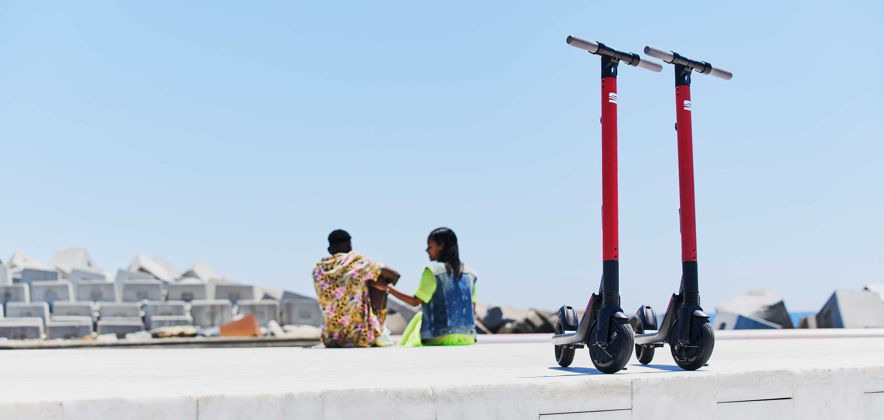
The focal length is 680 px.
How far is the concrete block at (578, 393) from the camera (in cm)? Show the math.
Opposite edges: (537, 398), (631, 393)
True span ~ 33.2 cm
Apparent span = sqrt((631 - 537)**2 + (398 - 393)**2) = 94 px
Depth = focal length * true span / apparent span = 680 * 33.2 / 94 = 240.2 cm
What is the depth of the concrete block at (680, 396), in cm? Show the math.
Opposite edges: (632, 396), (716, 396)
True span ~ 31.3 cm
Apparent span = 716 - 632 = 84 px
Depth = focal length * true span / apparent span = 680 * 31.3 / 84 = 253.4 cm
